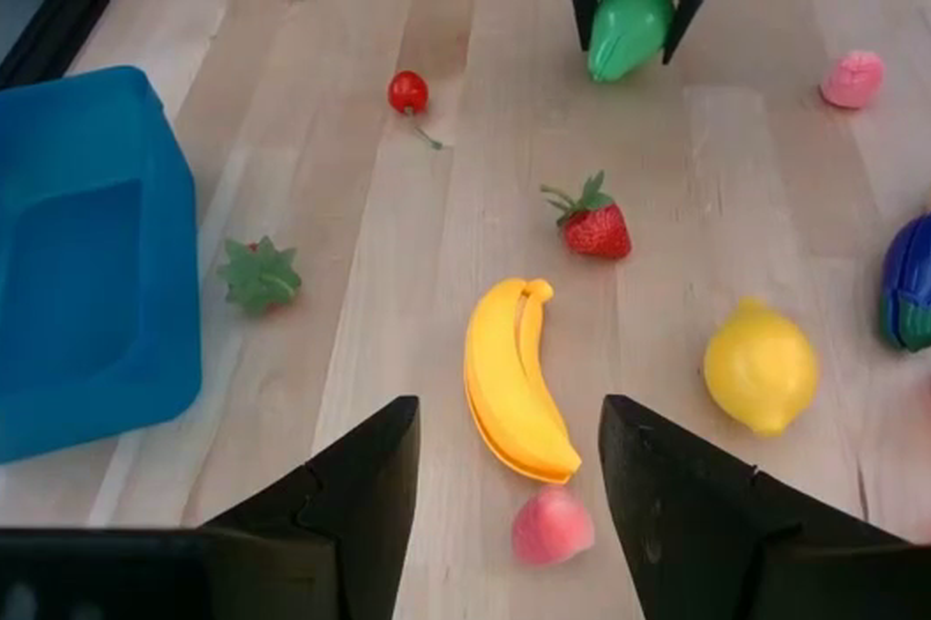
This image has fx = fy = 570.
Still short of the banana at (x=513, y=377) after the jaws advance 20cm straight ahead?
no
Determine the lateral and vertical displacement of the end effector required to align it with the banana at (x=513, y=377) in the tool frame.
1.1cm right and 4.7cm down
